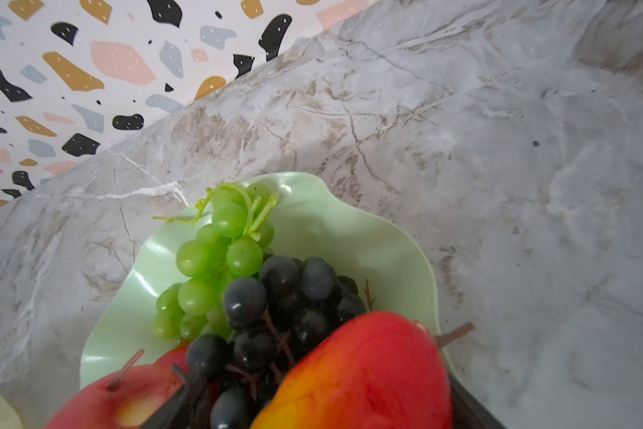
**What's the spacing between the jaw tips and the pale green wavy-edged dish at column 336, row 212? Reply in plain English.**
The gap is 75 millimeters.

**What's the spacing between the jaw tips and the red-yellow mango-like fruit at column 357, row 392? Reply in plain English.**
The gap is 34 millimeters.

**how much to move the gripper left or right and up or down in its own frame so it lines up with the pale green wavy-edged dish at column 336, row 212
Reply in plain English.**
You'd move 7 millimeters right and 36 millimeters up.

